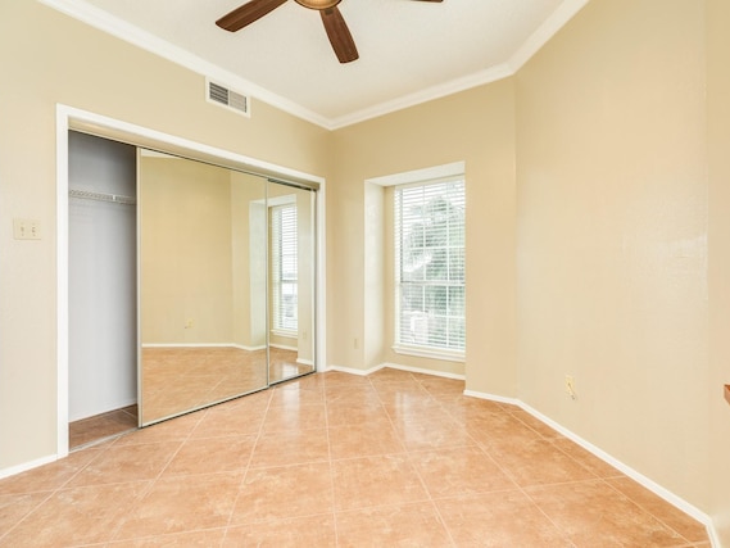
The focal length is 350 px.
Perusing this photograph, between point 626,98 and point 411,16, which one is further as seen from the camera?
point 411,16

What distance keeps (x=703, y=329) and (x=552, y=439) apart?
125 cm

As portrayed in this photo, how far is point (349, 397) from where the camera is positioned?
3.31 meters

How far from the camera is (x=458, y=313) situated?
3838 mm

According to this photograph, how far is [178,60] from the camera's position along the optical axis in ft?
9.28

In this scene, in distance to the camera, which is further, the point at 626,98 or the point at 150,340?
the point at 150,340

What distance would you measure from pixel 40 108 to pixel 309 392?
287 cm

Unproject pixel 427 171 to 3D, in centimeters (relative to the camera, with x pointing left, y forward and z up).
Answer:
(-66, 363, 106)

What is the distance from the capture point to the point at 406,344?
4208 millimetres

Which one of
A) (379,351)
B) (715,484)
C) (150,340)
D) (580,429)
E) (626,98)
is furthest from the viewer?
(379,351)

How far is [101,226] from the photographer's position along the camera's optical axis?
2947 millimetres

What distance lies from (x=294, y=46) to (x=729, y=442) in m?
3.44

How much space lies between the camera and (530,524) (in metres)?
1.58

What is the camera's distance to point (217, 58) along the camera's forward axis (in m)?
2.94

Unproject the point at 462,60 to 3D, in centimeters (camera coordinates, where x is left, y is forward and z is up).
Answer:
(-83, 292, 179)

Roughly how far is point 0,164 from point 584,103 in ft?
11.4

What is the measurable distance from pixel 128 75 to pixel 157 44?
342mm

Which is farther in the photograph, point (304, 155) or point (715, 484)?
point (304, 155)

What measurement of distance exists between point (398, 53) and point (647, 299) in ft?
8.20

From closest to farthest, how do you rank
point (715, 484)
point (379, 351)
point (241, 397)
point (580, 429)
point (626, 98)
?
point (715, 484)
point (626, 98)
point (580, 429)
point (241, 397)
point (379, 351)

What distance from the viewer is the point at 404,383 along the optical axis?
12.1 feet

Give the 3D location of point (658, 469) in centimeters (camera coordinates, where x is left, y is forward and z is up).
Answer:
(-151, 174, -100)

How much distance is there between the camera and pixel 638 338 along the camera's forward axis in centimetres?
183
